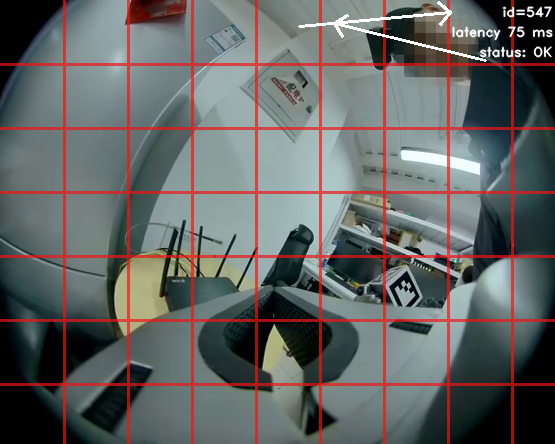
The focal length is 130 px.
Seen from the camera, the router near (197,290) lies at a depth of 13 inches.
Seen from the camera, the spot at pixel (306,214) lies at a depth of 59 inches.
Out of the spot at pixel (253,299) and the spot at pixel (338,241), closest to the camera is the spot at pixel (253,299).
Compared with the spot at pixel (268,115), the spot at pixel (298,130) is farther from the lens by 6 inches.
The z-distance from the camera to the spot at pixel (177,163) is 19 inches.
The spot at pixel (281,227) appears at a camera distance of 40 inches.
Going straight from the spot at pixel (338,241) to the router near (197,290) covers 69 inches.
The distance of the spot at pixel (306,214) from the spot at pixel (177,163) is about 52 inches.
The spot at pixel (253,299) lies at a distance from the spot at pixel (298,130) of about 40 inches.
